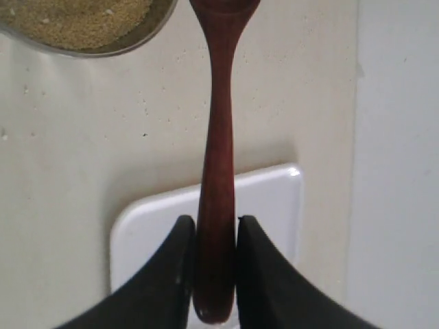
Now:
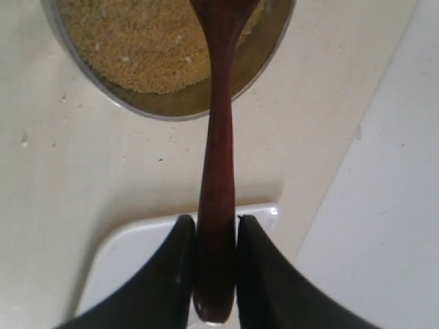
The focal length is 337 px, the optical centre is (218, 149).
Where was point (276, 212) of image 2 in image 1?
[299, 174]
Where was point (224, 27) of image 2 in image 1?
moved
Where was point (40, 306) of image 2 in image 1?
[78, 301]
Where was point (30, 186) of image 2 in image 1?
[24, 176]
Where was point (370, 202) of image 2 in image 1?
[399, 135]
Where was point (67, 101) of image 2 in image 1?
[30, 91]
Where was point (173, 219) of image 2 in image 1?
[182, 193]
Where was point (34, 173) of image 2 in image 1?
[24, 163]
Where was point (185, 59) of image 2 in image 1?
[108, 13]
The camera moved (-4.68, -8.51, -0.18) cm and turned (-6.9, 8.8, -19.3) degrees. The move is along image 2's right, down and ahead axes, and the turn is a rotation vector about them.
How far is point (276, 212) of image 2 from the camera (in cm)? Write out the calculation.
In image 1: (299, 174)
Lens distortion: small
With the camera's turn undone = (299, 174) rotated by (6.9, -8.8, 19.3) degrees = (241, 150)
Shift in y = 150 - 212 = -62 px
Pixels from centre = 150 - 149 = 1 px
Depth = (focal length × move down - pixels from centre × move ahead) / shift = (337 × (-8.51) - 1 × (-0.18)) / (-62) = (-2867.87 - (-0.18)) / (-62) = -2867.69 / (-62) = 46.3 cm
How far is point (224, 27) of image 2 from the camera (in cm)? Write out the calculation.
In image 1: it moved, so can't triangulate
Depth by eye ≈ 12.4 cm
